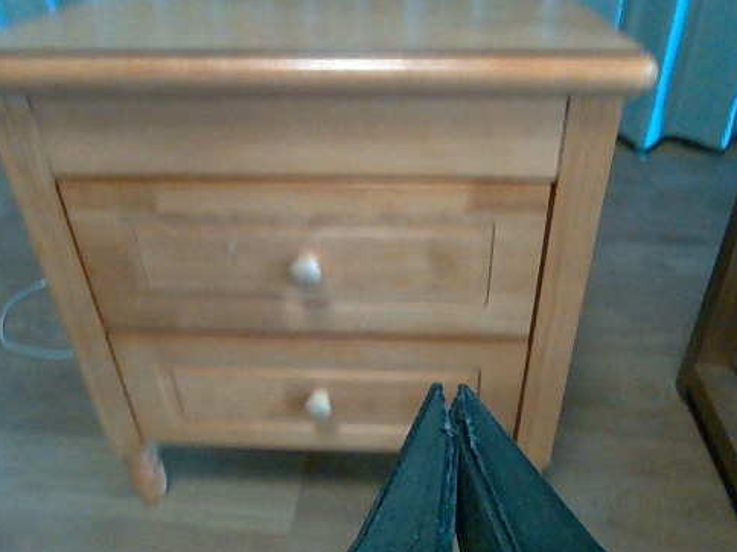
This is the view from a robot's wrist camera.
> Quick one: the spot at pixel <15, 69> or the spot at pixel <714, 391>, which is farther out from the camera?
the spot at pixel <714, 391>
> Quick one: the spot at pixel <283, 504> or the spot at pixel <220, 420>, which is farther out from the camera?
the spot at pixel <283, 504>
> Quick one: the spot at pixel <256, 294> or the spot at pixel <84, 95>, which is farther out from the camera?
the spot at pixel <256, 294>
> please estimate depth for the spot at pixel <90, 128>
~42.9 centimeters
> Compute the norm of the vector from the spot at pixel <714, 391> to the spot at pixel <90, 128>.
~74.2 centimeters
